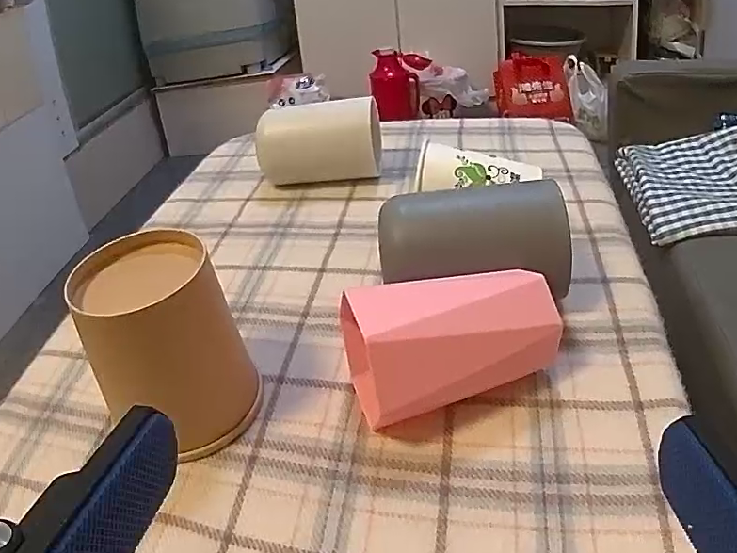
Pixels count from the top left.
Explaining to a person looking back at the camera: is the cream cup seen at (320, 154) on their right or left relative to the pink faceted cup seen at (455, 345)?
[a] left [b] right
Answer: b
From the camera's view, is it untrue that the tan cup seen at (163, 340) is not to the left of the grey cup seen at (478, 232)?
[a] yes [b] no
Answer: a
Suppose a depth-based mist overlay is applied to the picture. Which of the cream cup seen at (320, 154) or the pink faceted cup seen at (455, 345) would be hidden more by the mist?
[a] the pink faceted cup [b] the cream cup
Answer: b
For the slowest grab of the tan cup seen at (163, 340), should the gripper parked at the right or left edge of the picture be used?
[a] right [b] left
Answer: a
If objects are stored in an array ordered by image column, with index 0 at the left, which gets the last index: the cream cup seen at (320, 154) or the pink faceted cup seen at (455, 345)?
[a] the cream cup [b] the pink faceted cup
Answer: b
Suppose a radar at the camera lens pinged once. Would the echo off the grey cup seen at (478, 232) arrive before the echo off the cream cup seen at (320, 154)?
[a] yes [b] no
Answer: a
